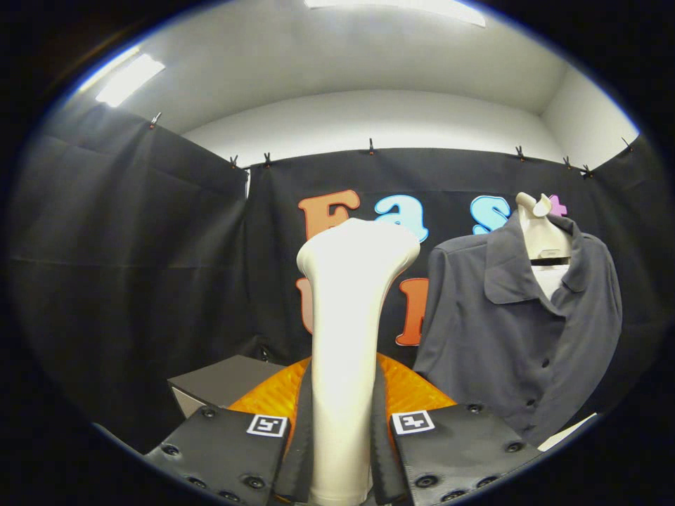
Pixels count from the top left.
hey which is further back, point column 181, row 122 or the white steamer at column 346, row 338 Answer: Point column 181, row 122 is further away.
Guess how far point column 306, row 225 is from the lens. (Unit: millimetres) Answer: Looks like 1063 millimetres.
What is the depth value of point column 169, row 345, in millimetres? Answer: 590 millimetres or so.
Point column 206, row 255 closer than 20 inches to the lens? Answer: No
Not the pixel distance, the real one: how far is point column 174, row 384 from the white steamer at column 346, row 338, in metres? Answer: ~0.591 metres
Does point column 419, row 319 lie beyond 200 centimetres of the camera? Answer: No
